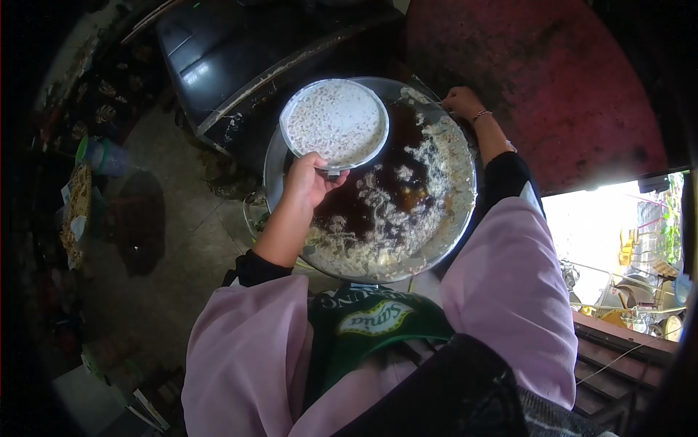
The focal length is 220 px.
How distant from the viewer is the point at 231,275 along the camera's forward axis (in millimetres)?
306

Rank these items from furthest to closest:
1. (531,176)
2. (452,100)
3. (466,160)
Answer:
(466,160), (452,100), (531,176)

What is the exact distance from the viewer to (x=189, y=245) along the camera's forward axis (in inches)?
50.51

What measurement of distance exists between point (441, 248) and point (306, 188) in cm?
33.1

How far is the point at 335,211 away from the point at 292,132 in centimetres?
20.2

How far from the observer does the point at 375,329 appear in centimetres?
25.0

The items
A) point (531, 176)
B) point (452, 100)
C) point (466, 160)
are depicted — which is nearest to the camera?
point (531, 176)

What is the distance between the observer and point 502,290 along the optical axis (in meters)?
0.210

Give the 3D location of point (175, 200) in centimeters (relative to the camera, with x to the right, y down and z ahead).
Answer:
(-138.8, -17.3, 131.0)

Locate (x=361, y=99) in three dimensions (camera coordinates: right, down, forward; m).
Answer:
(0.011, -0.237, 0.384)

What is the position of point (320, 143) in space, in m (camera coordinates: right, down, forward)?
(-0.064, -0.146, 0.391)

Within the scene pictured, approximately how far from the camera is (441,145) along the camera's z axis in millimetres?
520

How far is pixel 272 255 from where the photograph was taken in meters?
0.321

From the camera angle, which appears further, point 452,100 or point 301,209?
point 452,100

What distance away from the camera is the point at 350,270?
0.482m

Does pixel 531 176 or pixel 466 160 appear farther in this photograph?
pixel 466 160

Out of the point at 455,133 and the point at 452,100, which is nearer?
the point at 452,100

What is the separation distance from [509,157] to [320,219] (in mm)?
410

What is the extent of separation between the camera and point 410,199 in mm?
517

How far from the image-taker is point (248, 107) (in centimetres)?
40.2

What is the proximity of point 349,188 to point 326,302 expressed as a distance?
27.1 cm

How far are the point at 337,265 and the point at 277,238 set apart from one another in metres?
0.193

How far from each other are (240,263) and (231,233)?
110.9 cm
